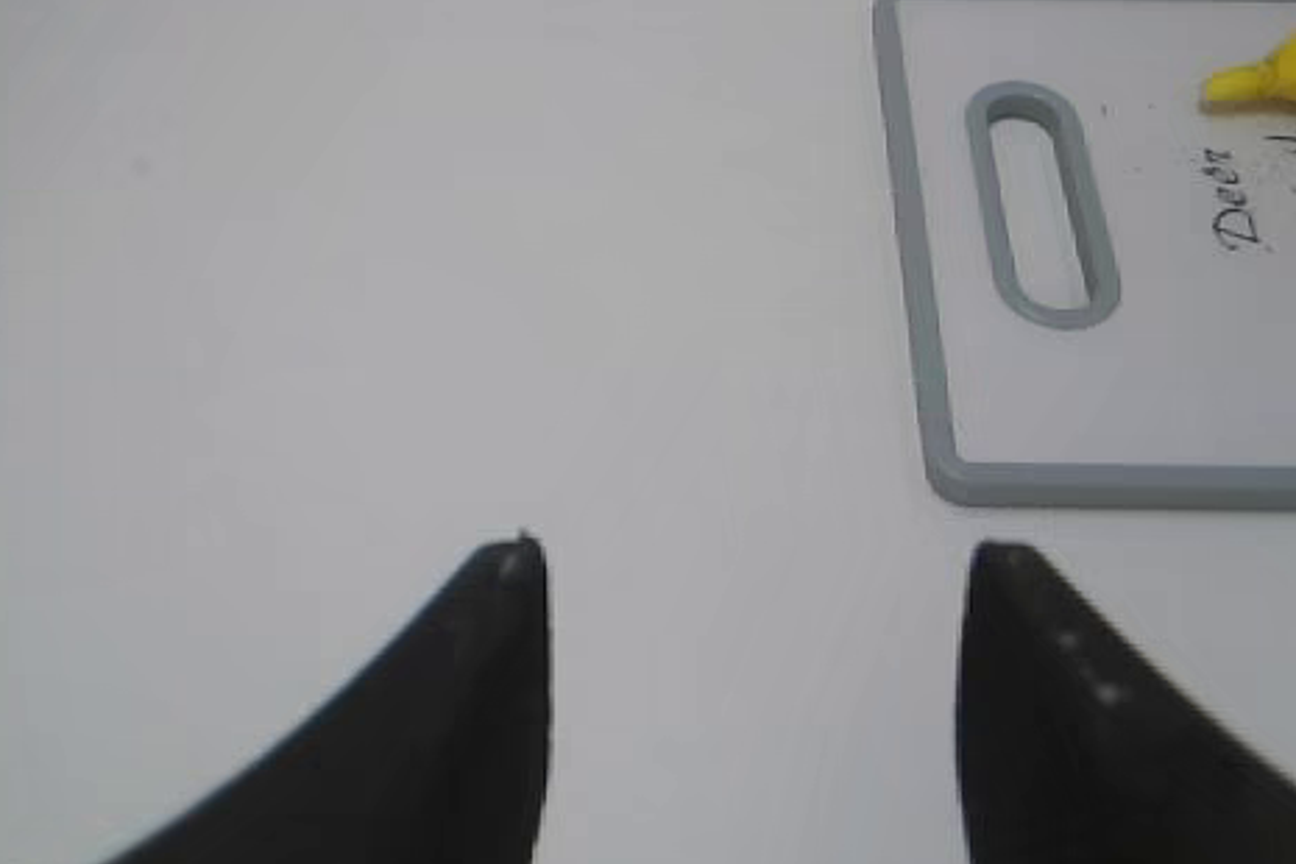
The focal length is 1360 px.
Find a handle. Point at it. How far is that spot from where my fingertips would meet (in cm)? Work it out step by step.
Where the fingertips would meet: pixel (754, 653), depth ≈ 12.0 cm
Handle: pixel (1004, 101), depth ≈ 49.3 cm
Forward = object depth − fingertip depth = 49.3 − 12.0 = 37.3 cm
Right of the fingertips ≈ 9.7 cm
Down from the fingertips ≈ -9.8 cm
Distance = √(forward² + right² + down²) = √(37.3² + 9.7² + (-9.8)²) = 39.8 cm
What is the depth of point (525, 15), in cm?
52.6
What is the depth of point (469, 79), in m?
0.502
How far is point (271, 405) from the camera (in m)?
0.407
